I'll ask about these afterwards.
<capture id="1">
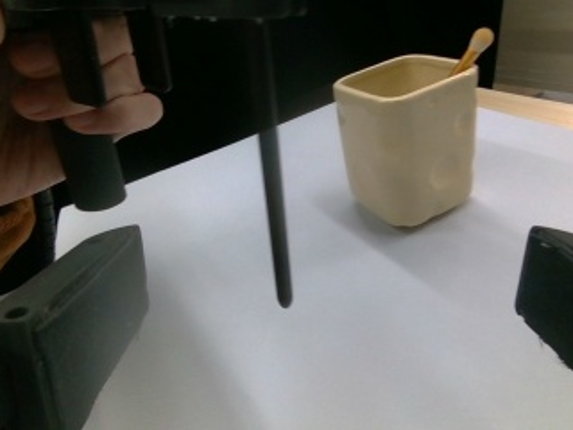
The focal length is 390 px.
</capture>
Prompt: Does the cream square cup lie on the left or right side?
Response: right

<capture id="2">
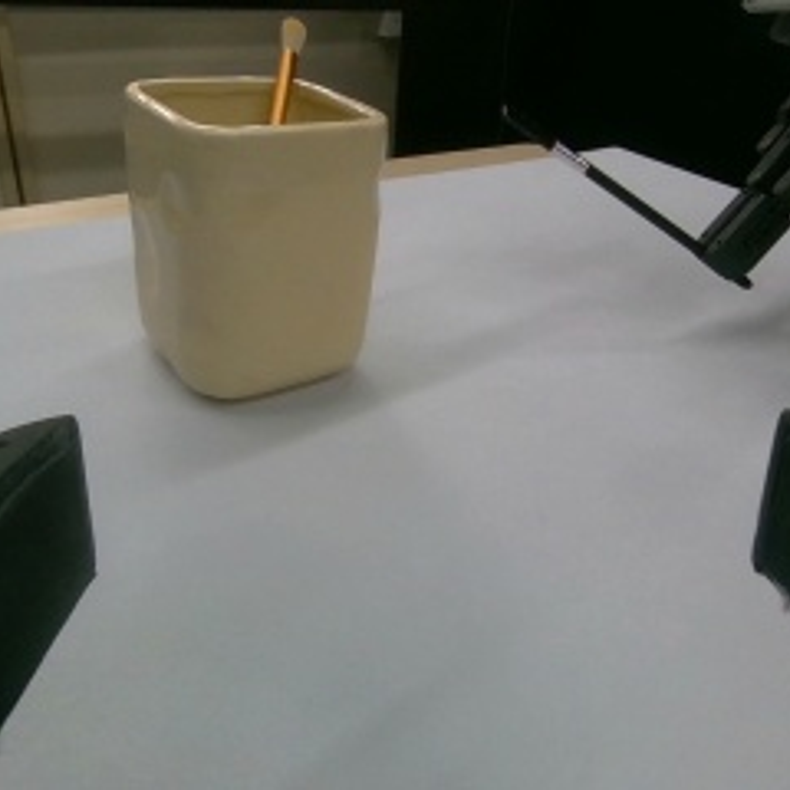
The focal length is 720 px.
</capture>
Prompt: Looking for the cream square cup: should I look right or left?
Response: left

